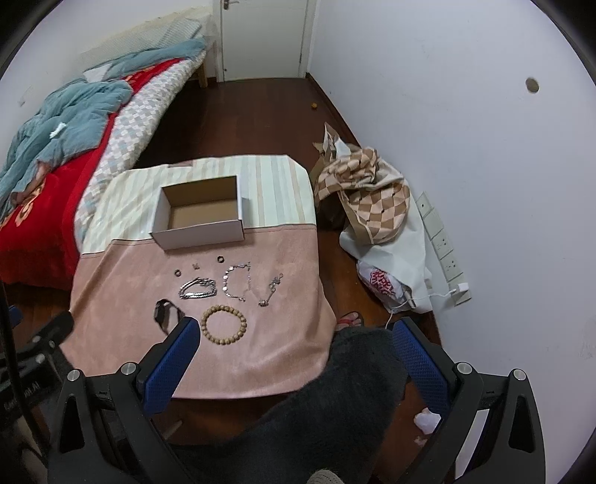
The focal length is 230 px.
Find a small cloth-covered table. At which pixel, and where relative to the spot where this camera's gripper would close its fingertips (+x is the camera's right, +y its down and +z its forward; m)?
[287, 335], offset (-0.017, 0.104, 0.242)

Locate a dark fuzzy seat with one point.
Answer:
[335,410]

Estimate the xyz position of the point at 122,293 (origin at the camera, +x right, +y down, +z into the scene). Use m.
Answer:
(-0.357, 0.085, 0.367)

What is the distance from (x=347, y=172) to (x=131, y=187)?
73.3cm

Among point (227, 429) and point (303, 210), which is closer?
point (303, 210)

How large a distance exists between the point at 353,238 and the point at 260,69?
6.995 feet

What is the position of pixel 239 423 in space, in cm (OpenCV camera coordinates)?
(-20.6, 61.4, 63.8)

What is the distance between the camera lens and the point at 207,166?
54.0 centimetres

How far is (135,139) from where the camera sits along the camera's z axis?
61.0cm

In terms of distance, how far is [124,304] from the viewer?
358 mm

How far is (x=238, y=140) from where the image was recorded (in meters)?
1.300

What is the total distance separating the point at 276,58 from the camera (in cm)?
170.2

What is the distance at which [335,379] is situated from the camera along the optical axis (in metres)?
0.282

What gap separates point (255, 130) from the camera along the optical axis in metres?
1.369

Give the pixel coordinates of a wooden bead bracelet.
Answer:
(224, 325)

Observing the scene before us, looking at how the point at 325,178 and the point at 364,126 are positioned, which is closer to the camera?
the point at 325,178

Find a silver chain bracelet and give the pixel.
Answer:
(197, 289)

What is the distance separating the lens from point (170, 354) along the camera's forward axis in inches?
2.91

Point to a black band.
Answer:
(166, 313)

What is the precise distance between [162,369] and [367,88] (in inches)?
55.61

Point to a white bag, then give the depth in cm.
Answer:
(408, 253), 77.0 cm

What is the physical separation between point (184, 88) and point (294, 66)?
3.809 ft

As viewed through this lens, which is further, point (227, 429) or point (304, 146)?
point (304, 146)
